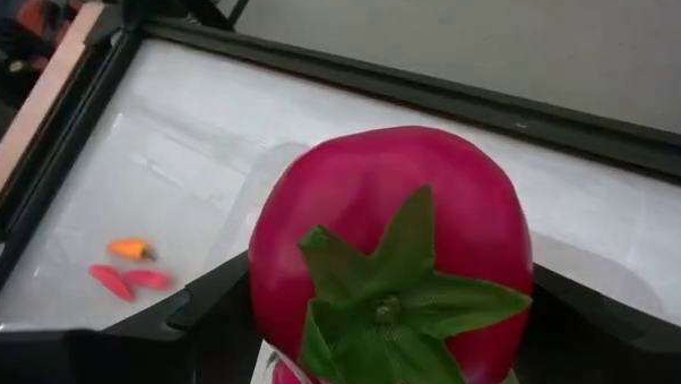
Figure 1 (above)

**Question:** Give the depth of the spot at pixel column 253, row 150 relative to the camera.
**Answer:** ~32.0cm

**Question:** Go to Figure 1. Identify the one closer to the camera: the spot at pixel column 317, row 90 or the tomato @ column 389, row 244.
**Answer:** the tomato @ column 389, row 244

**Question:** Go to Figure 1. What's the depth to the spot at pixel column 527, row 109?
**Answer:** ~22.0cm

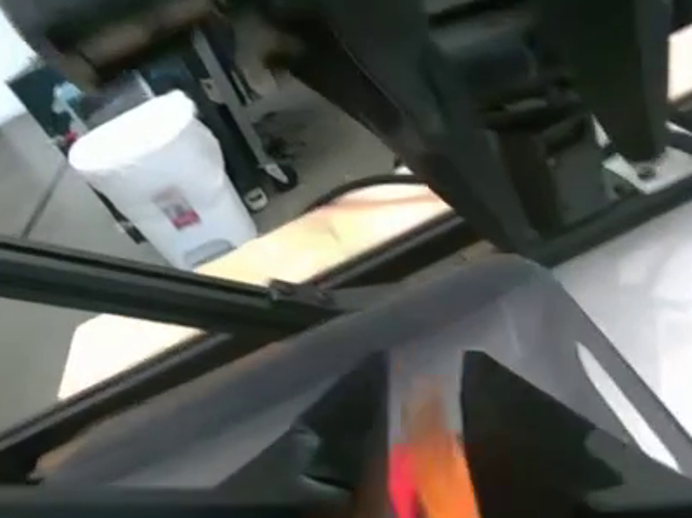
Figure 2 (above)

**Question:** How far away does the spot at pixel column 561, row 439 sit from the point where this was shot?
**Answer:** ~6.8cm

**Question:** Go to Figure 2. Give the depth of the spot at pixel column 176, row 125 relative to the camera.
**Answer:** ~179.4cm

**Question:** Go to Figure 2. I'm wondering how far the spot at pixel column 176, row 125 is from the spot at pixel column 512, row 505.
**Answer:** ~186.1cm

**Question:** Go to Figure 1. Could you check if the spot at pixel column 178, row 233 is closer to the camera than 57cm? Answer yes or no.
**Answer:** yes

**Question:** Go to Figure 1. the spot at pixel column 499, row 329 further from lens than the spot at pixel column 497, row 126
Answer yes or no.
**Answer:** no

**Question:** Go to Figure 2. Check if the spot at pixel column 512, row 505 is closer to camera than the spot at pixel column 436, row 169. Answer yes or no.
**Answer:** yes

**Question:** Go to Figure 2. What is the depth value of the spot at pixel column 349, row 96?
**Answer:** ~13.6cm

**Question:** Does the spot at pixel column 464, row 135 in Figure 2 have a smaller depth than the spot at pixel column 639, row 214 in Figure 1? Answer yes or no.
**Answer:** yes

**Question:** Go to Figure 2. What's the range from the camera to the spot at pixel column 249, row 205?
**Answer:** ~227.1cm

